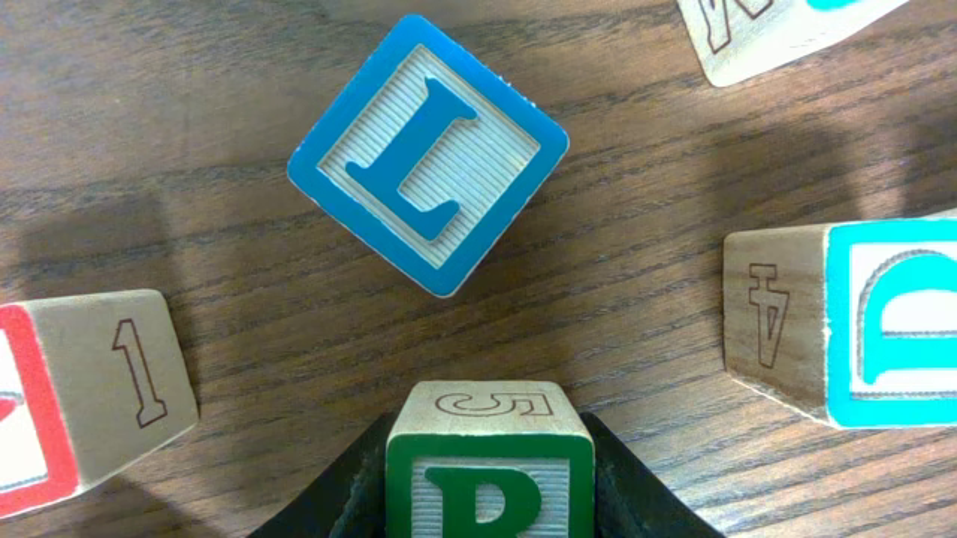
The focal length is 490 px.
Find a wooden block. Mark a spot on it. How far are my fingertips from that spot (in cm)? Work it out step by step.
Where the fingertips would meet: pixel (477, 441), depth ≈ 9.5 cm
Wooden block: pixel (97, 402), depth ≈ 7.5 cm
Forward = object depth − fingertip depth = 7.5 − 9.5 = -2.0 cm
Right of the fingertips ≈ -5.9 cm
Down from the fingertips ≈ -1.3 cm
Distance = √(forward² + right² + down²) = √((-2.0)² + (-5.9)² + (-1.3)²) = 6.4 cm
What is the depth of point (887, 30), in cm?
9.9
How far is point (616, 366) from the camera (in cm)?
10.0
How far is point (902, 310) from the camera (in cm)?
6.9
